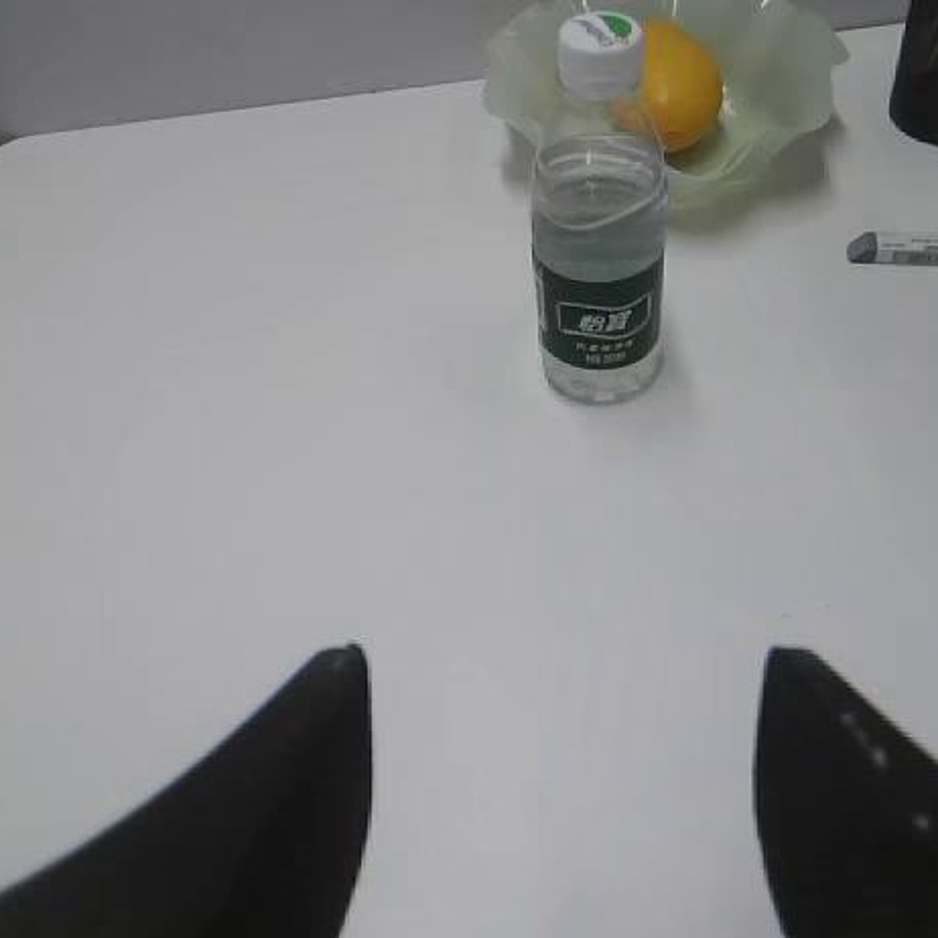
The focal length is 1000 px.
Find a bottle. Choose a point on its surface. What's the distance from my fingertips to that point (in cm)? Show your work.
Where the fingertips would meet: pixel (561, 746), depth ≈ 12.0 cm
Bottle: pixel (599, 167), depth ≈ 39.8 cm
Forward = object depth − fingertip depth = 39.8 − 12.0 = 27.8 cm
Right of the fingertips ≈ 2.2 cm
Down from the fingertips ≈ -14.8 cm
Total distance = √(forward² + right² + down²) = √(27.8² + 2.2² + (-14.8)²) = 31.6 cm
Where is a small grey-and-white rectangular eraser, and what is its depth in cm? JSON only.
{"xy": [884, 244], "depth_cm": 53.0}
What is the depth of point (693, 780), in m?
0.355
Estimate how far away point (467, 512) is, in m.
0.442
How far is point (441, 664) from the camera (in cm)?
39.2
